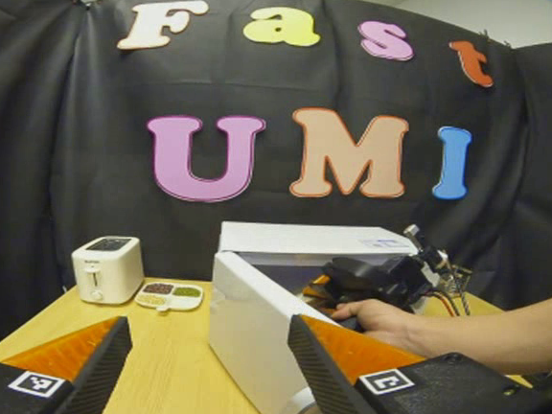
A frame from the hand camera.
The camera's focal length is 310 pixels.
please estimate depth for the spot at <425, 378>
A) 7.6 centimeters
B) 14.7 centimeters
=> A)
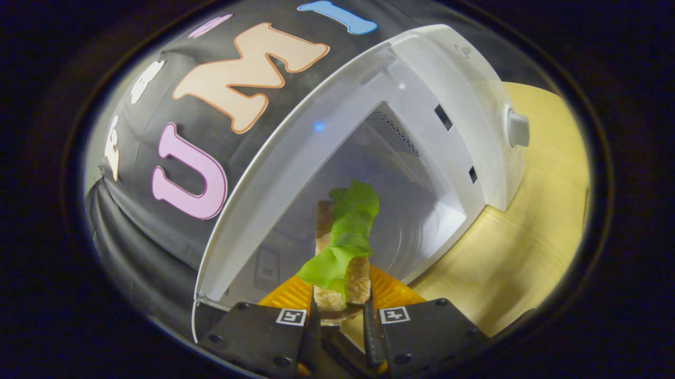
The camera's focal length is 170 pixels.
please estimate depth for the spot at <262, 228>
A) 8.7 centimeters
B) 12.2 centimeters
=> A)
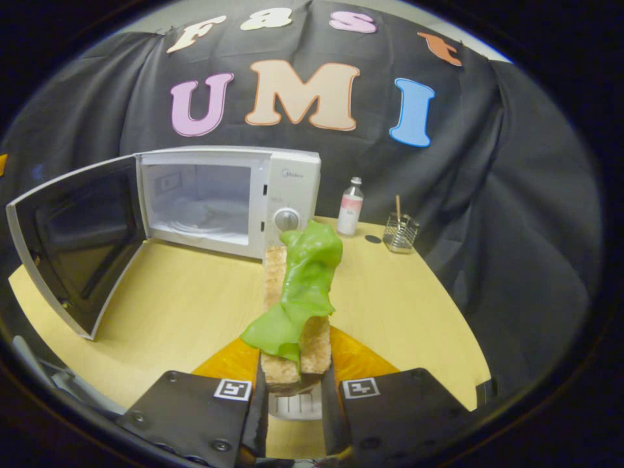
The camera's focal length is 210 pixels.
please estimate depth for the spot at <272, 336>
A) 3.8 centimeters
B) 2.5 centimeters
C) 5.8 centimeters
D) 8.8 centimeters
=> D)
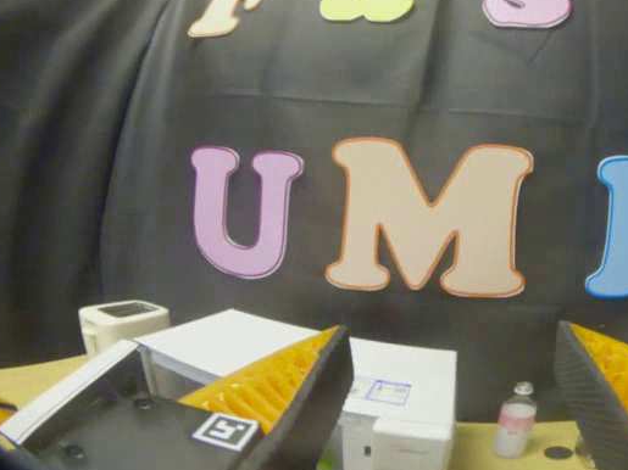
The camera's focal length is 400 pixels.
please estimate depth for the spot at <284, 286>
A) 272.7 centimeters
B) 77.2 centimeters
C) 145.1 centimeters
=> B)
